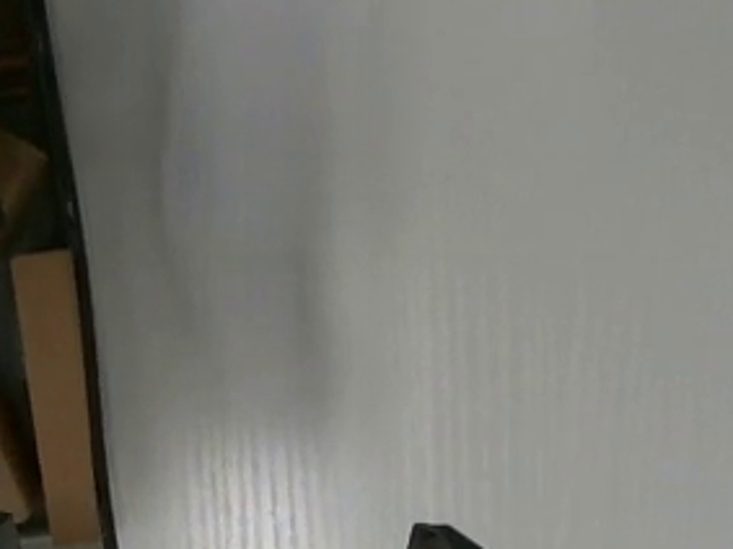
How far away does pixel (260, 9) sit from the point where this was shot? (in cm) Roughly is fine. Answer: It's about 27 cm away.
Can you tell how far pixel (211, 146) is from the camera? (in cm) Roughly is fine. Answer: Estimated at 27 cm.
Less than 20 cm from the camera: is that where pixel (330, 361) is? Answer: no
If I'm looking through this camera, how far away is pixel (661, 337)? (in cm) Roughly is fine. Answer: Around 30 cm.
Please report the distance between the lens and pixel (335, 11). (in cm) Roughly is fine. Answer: Estimated at 28 cm.
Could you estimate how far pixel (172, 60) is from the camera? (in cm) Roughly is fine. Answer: Estimated at 27 cm.
